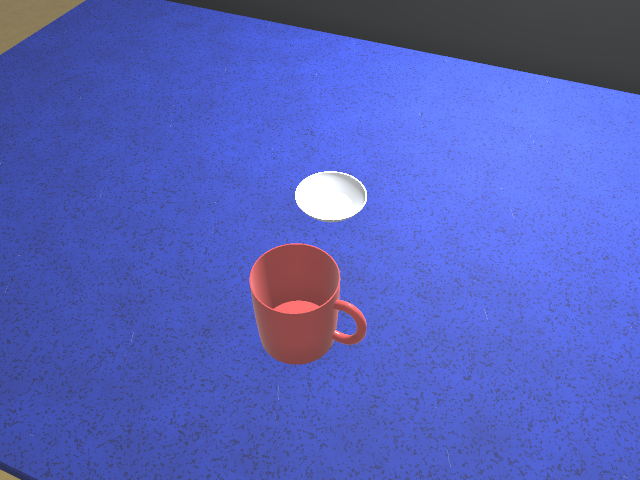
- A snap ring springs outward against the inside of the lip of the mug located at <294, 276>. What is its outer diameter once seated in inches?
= 3.3
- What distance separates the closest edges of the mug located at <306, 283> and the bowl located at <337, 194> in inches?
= 4.2
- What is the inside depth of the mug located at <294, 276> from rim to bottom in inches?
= 3.6
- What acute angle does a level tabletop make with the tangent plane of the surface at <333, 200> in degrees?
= 0
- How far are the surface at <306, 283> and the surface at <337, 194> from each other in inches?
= 7.0
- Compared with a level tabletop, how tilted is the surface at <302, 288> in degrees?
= 87
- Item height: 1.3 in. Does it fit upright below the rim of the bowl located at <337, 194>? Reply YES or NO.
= NO
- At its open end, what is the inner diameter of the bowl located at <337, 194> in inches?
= 3.5
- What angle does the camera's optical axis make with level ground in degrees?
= 47
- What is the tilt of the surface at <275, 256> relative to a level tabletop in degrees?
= 90
